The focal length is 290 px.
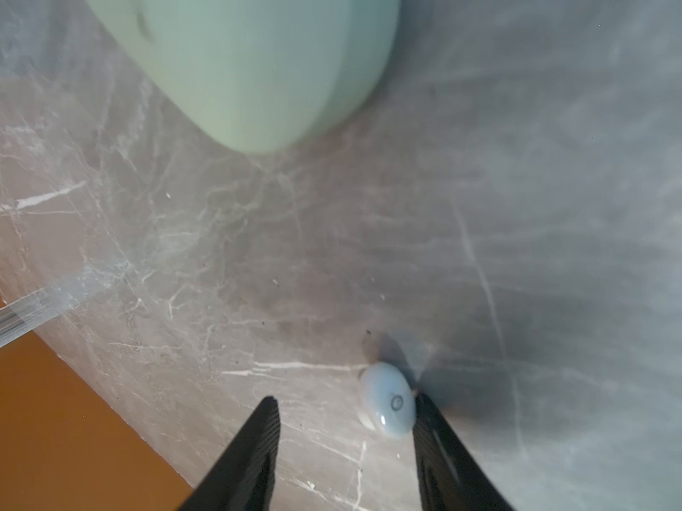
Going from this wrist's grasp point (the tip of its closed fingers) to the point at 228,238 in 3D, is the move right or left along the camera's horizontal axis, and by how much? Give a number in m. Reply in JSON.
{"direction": "left", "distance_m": 0.041}

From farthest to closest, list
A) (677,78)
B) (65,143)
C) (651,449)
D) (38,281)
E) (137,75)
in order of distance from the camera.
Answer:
(38,281) → (65,143) → (137,75) → (651,449) → (677,78)

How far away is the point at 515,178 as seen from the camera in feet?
0.172

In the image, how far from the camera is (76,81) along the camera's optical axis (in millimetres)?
104

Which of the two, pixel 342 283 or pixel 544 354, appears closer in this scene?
pixel 544 354

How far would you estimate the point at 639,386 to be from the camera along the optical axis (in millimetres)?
60

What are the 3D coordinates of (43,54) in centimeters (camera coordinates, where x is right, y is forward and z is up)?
(-11.0, 10.6, 7.0)

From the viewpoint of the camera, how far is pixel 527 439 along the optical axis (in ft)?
0.267

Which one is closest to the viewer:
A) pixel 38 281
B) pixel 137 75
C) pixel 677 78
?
pixel 677 78

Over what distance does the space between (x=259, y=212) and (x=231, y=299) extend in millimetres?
50

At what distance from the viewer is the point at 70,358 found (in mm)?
443

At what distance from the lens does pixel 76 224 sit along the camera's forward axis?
17.0 cm

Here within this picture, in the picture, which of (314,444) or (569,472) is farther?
(314,444)

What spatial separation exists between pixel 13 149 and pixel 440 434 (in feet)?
0.817

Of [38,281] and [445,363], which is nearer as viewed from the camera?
[445,363]

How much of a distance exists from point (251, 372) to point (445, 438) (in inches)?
4.20

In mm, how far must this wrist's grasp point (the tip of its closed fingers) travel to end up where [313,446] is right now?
79

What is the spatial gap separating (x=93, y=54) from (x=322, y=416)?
15.5cm

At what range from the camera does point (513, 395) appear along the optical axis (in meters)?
0.077

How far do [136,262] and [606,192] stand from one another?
0.614ft

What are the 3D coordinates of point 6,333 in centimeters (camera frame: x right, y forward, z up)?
(-60.3, 53.1, -13.2)

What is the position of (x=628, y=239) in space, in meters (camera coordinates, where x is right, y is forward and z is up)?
(0.050, 0.049, 0.003)

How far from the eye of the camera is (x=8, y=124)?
0.493 ft

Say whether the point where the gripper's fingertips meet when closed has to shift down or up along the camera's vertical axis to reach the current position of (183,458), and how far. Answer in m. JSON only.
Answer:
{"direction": "down", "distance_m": 0.193}

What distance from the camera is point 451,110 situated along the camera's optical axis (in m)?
0.052

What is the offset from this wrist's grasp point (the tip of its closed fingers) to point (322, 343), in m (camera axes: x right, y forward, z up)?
(-0.007, 0.012, 0.018)
